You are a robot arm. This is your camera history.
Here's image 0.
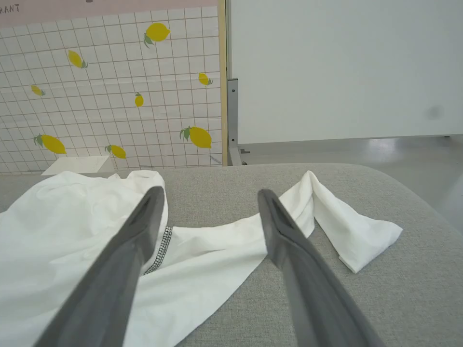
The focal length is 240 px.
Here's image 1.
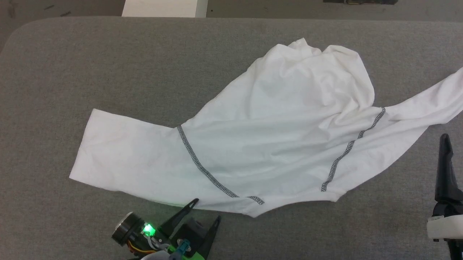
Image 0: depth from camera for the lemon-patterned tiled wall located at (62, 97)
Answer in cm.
It's roughly 76.2 cm from the lens.
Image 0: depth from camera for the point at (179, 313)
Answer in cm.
About 19.5 cm.
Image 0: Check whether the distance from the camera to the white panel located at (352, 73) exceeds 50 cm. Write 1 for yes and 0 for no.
1
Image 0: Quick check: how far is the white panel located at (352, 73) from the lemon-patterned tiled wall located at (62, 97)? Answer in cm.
Estimated: 108.6 cm.
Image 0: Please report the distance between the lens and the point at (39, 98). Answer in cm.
About 75.9 cm.
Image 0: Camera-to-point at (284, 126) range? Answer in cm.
That's 107.1 cm.
